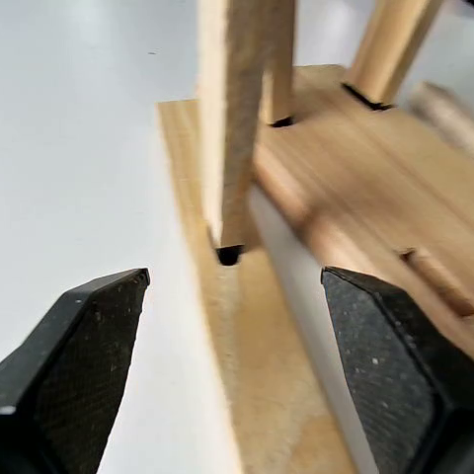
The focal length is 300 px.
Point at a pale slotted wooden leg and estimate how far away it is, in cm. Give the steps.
Position in the image: (398, 27)
Edges: (366, 30), (415, 55)
Span in pixels = sqrt((415 - 366)^2 + (55 - 30)^2) = 55 px
True span ≈ 3.5 cm
Depth = focal length * true span / span in pixels = 300 * 3.5 / 55 = 19.1 cm
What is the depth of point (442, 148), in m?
0.196
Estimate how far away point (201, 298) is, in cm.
11.3
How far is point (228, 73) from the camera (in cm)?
7.2
